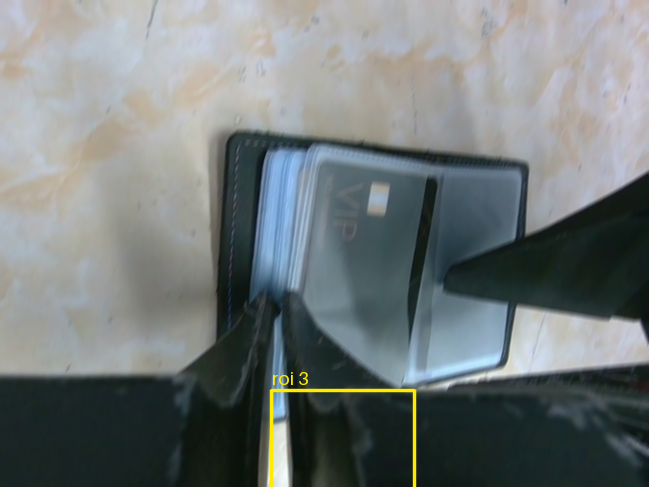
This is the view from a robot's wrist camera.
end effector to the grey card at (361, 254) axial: 2.4 cm
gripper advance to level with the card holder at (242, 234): 1.6 cm
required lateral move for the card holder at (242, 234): left
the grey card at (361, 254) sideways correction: right by 3.3 cm
